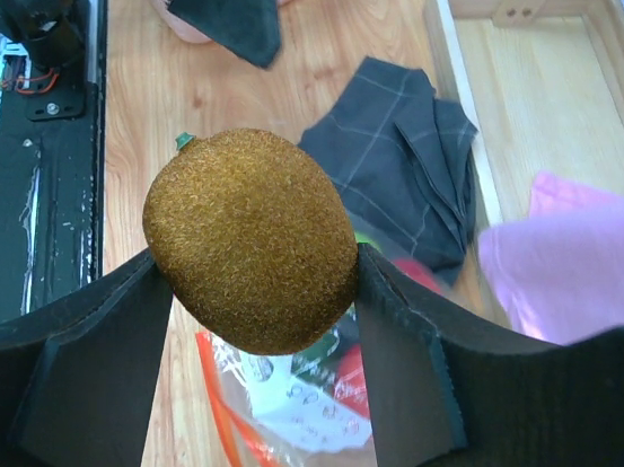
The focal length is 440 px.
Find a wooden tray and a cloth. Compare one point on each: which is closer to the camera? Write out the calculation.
Wooden tray: at (543, 68), depth: about 57.2 cm
Cloth: at (393, 144), depth: about 49.7 cm
Depths: 49.7 < 57.2
Closer to the camera: cloth
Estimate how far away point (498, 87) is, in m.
0.560
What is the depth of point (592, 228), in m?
0.213
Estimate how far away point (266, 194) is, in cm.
11.1
